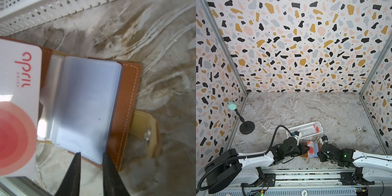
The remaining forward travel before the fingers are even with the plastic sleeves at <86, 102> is 4 cm.
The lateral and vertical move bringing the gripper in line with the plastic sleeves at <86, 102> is 0 cm left and 3 cm up.
